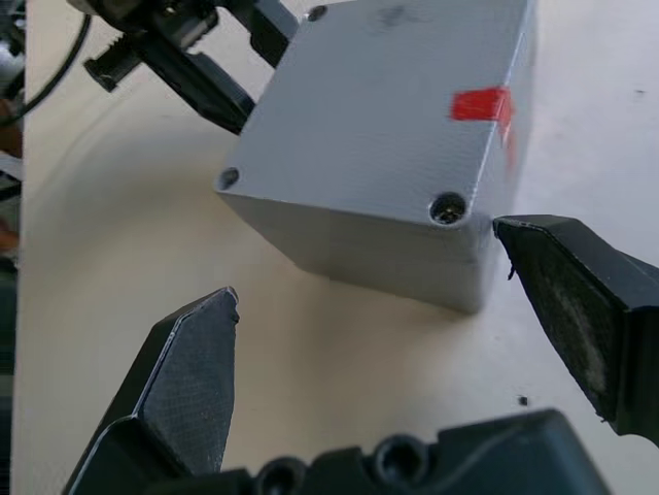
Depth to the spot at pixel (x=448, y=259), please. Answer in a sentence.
The camera is 10.3 cm from the spot at pixel (x=448, y=259).
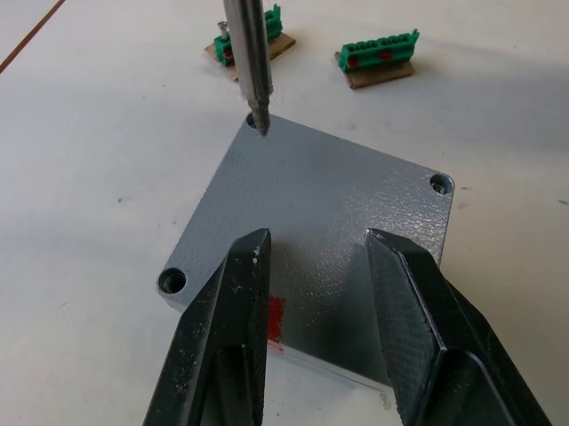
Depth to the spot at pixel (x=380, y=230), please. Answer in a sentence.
The camera is 10.0 cm from the spot at pixel (x=380, y=230).
